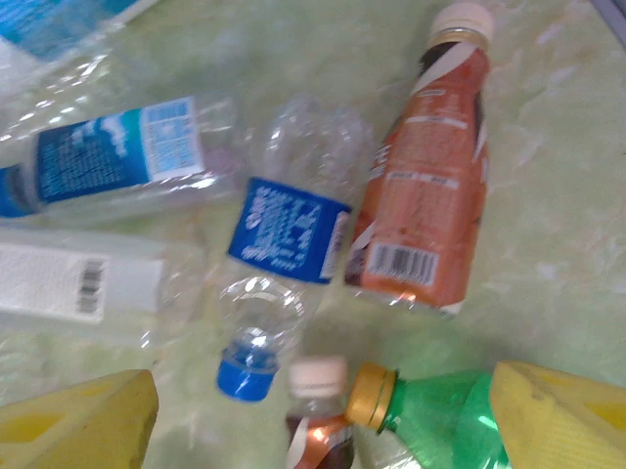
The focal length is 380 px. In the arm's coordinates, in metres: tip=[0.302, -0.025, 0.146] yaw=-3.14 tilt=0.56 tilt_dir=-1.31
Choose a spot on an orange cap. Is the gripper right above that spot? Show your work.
Orange cap: at (372, 396)
Where the gripper would land: (358, 320)
Offset right in the picture ≈ 0.009 m
Offset up in the picture ≈ -0.031 m
Picture right, in the arm's axes = (cos(yaw), sin(yaw)) = (cos(-3.14), sin(-3.14)) = (-1.000, -0.002)
Picture up, in the arm's axes = (-sin(yaw), cos(yaw)) = (0.002, -1.000)
Move = offset right × picture right + offset up × picture up = 0.009 × (-1.000, -0.002) + (-0.031) × (0.002, -1.000) = (-0.009, 0.031) m
New position = tip + move = (0.302, -0.025) + (-0.009, 0.031) = (0.293, 0.006) m
Length of the move = √((-0.009)² + 0.031²) = 0.032 m
Lined up (within 0.02 m)? 0.032 ≥ 0.02, so no
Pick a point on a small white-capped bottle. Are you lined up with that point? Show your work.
Small white-capped bottle: at (317, 377)
Where the gripper would land: (358, 320)
Offset right in the picture ≈ -0.019 m
Offset up in the picture ≈ -0.026 m
Picture right, in the arm's axes = (cos(yaw), sin(yaw)) = (cos(-3.14), sin(-3.14)) = (-1.000, -0.002)
Picture up, in the arm's axes = (-sin(yaw), cos(yaw)) = (0.002, -1.000)
Move = offset right × picture right + offset up × picture up = -0.019 × (-1.000, -0.002) + (-0.026) × (0.002, -1.000) = (0.019, 0.026) m
New position = tip + move = (0.302, -0.025) + (0.019, 0.026) = (0.321, 0.001) m
Length of the move = √(0.019² + 0.026²) = 0.032 m
Lined up (within 0.02 m)? 0.032 ≥ 0.02, so no
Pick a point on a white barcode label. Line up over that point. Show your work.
White barcode label: at (78, 278)
Where the gripper would land: (358, 320)
Offset right in the picture ≈ -0.134 m
Offset up in the picture ≈ 0.027 m
Picture right, in the arm's axes = (cos(yaw), sin(yaw)) = (cos(-3.14), sin(-3.14)) = (-1.000, -0.002)
Picture up, in the arm's axes = (-sin(yaw), cos(yaw)) = (0.002, -1.000)
Move = offset right × picture right + offset up × picture up = -0.134 × (-1.000, -0.002) + 0.027 × (0.002, -1.000) = (0.134, -0.027) m
New position = tip + move = (0.302, -0.025) + (0.134, -0.027) = (0.436, -0.052) m
Length of the move = √(0.134² + (-0.027)²) = 0.137 m
Lined up already (within 0.02 m)? 0.137 ≥ 0.02, so no
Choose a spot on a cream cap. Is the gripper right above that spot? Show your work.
Cream cap: at (464, 19)
Where the gripper would land: (358, 320)
Offset right in the picture ≈ 0.063 m
Offset up in the picture ≈ 0.159 m
Picture right, in the arm's axes = (cos(yaw), sin(yaw)) = (cos(-3.14), sin(-3.14)) = (-1.000, -0.002)
Picture up, in the arm's axes = (-sin(yaw), cos(yaw)) = (0.002, -1.000)
Move = offset right × picture right + offset up × picture up = 0.063 × (-1.000, -0.002) + 0.159 × (0.002, -1.000) = (-0.063, -0.159) m
New position = tip + move = (0.302, -0.025) + (-0.063, -0.159) = (0.239, -0.184) m
Length of the move = √((-0.063)² + (-0.159)²) = 0.171 m
Lined up (within 0.02 m)? 0.171 ≥ 0.02, so no
